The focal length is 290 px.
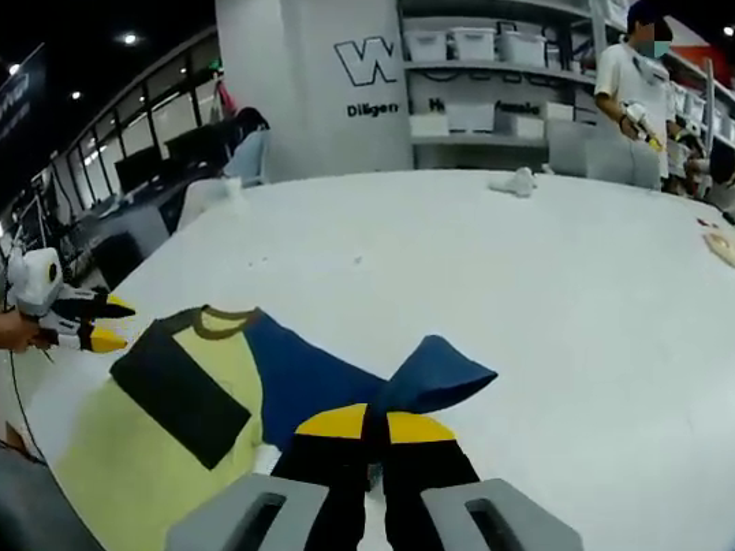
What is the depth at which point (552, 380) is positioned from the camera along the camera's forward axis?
0.264 meters

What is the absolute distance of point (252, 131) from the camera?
1925 mm

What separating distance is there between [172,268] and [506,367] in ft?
2.452

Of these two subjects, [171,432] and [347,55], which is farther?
[347,55]

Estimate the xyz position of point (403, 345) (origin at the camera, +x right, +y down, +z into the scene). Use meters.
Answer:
(0.045, 0.086, 0.349)

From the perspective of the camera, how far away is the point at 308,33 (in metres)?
1.907

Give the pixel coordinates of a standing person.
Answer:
(634, 97)

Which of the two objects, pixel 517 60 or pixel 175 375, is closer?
pixel 175 375

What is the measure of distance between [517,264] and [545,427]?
29.6 cm

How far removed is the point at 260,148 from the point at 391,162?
1212 millimetres

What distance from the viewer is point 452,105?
1845mm

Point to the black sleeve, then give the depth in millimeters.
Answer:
[183,391], 309 millimeters

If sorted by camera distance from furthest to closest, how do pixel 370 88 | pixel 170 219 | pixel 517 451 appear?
pixel 370 88
pixel 170 219
pixel 517 451

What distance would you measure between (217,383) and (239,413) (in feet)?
0.211

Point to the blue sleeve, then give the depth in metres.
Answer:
(313,378), 0.320 metres

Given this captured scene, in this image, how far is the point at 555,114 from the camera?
4.997 feet

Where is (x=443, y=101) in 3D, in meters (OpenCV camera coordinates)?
(0.654, -1.506, 2.123)

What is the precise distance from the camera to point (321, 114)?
236.8cm

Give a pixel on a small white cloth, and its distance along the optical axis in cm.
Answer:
(514, 181), 71.0 cm

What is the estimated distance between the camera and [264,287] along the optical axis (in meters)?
0.493

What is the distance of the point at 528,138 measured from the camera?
1705 mm
